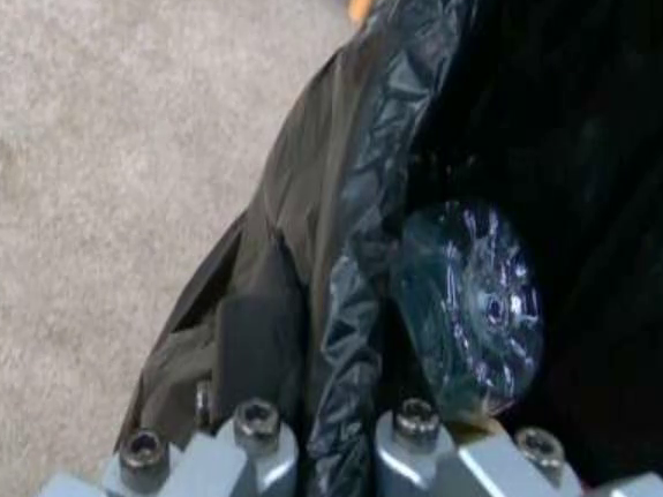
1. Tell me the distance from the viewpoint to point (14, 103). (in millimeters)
605 millimeters
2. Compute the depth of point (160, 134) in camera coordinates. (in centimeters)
68.4 centimeters
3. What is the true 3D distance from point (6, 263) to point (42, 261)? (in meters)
0.033 meters
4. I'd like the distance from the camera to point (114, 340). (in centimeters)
52.3 centimeters
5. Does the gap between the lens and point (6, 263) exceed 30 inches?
no
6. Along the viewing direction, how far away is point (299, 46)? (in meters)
0.911 meters
